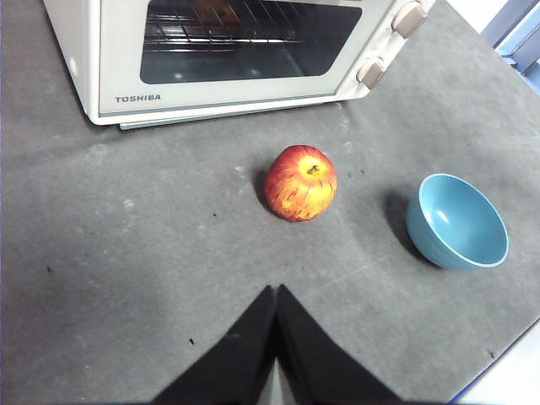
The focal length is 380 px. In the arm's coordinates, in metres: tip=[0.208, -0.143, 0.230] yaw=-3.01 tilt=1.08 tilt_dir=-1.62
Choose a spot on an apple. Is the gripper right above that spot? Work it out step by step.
Apple: pixel (301, 182)
Going straight down, the gripper lands: below the picture
Error right in the picture ≈ 0.073 m
Error up in the picture ≈ 0.196 m
Picture right, in the arm's axes = (cos(yaw), sin(yaw)) = (cos(-3.01), sin(-3.01)) = (-0.991, -0.131)
Picture up, in the arm's axes = (-sin(yaw), cos(yaw)) = (0.131, -0.991)
Move = error right × picture right + error up × picture up = 0.073 × (-0.991, -0.131) + 0.196 × (0.131, -0.991) = (-0.047, -0.204) m
New position = tip + move = (0.208, -0.143) + (-0.047, -0.204) = (0.161, -0.347) m
Length of the move = √((-0.047)² + (-0.204)²) = 0.209 m
Lined up (within 0.02 m)? 0.209 ≥ 0.02, so no
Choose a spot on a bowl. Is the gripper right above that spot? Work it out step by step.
Bowl: pixel (457, 221)
Going straight down, the gripper lands: below the picture
Error right in the picture ≈ 0.307 m
Error up in the picture ≈ 0.240 m
Picture right, in the arm's axes = (cos(yaw), sin(yaw)) = (cos(-3.01), sin(-3.01)) = (-0.991, -0.131)
Picture up, in the arm's axes = (-sin(yaw), cos(yaw)) = (0.131, -0.991)
Move = error right × picture right + error up × picture up = 0.307 × (-0.991, -0.131) + 0.240 × (0.131, -0.991) = (-0.273, -0.278) m
New position = tip + move = (0.208, -0.143) + (-0.273, -0.278) = (-0.065, -0.421) m
Length of the move = √((-0.273)² + (-0.278)²) = 0.390 m
Lined up (within 0.02 m)? 0.390 ≥ 0.02, so no
